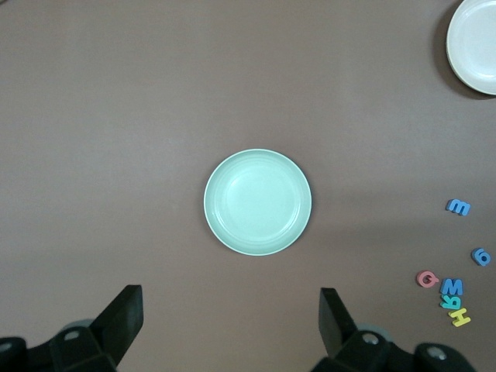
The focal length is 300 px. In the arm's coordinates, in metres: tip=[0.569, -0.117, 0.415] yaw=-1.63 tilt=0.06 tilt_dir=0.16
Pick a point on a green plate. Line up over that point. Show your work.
Green plate: pixel (257, 201)
Where the gripper would land: (248, 215)
Offset right in the image ≈ 0.017 m
Offset up in the image ≈ 0.026 m
Image right, in the arm's axes = (cos(yaw), sin(yaw)) = (cos(-1.63), sin(-1.63)) = (-0.059, -0.998)
Image up, in the arm's axes = (-sin(yaw), cos(yaw)) = (0.998, -0.059)
Move = offset right · image right + offset up · image up = 0.017 · (-0.059, -0.998) + 0.026 · (0.998, -0.059) = (0.025, -0.019) m
Goal = tip + move = (0.569, -0.117) + (0.025, -0.019) = (0.594, -0.136) m
Length of the move = √(0.025² + (-0.019)²) = 0.031 m
Lined up before the move (within 0.02 m)? 0.031 ≥ 0.02, so no
